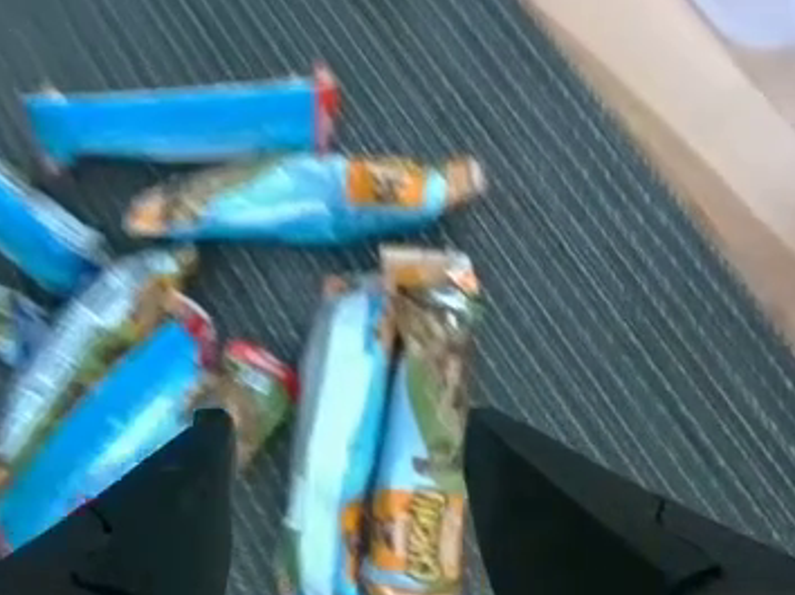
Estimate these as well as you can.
Give the lateral move that would center the gripper on the wrapper near column 313, row 200. Tell me briefly.
Just about 0.4 centimeters to the left.
